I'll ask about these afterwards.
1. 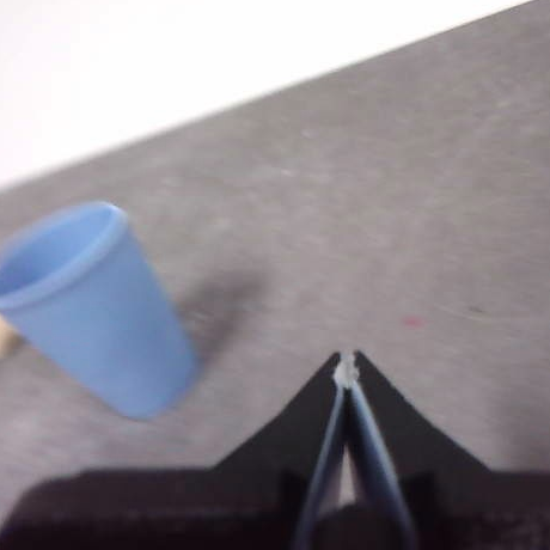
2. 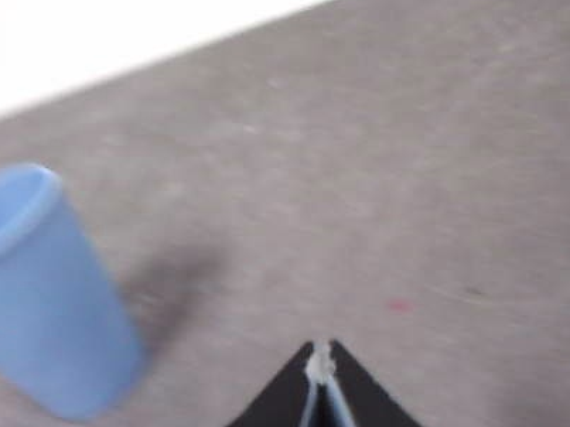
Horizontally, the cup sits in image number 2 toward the left.
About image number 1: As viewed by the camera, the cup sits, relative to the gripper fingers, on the left.
